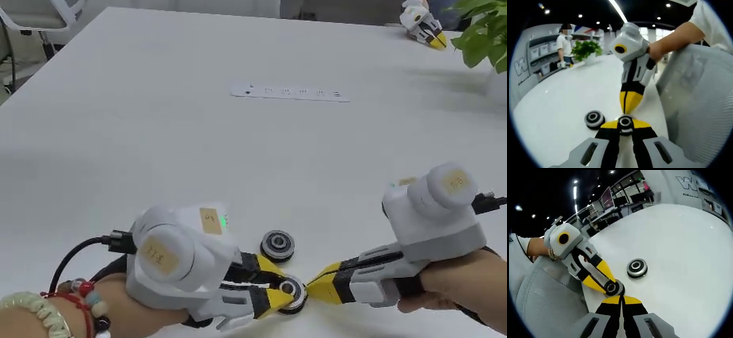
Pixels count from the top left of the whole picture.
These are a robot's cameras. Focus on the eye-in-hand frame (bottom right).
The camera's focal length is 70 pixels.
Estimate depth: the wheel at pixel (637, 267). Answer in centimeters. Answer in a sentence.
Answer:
The wheel at pixel (637, 267) is at a depth of 13.9 cm.
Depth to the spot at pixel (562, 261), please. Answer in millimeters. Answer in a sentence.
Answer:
The camera sees the spot at pixel (562, 261) at a depth of 129 mm.
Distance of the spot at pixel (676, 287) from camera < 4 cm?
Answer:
no
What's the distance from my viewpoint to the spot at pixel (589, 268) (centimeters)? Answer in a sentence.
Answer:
The depth of the spot at pixel (589, 268) is 24.1 cm.
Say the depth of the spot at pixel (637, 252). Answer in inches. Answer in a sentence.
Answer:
The spot at pixel (637, 252) sits 7.9 in from the camera.
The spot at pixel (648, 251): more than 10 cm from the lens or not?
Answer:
yes
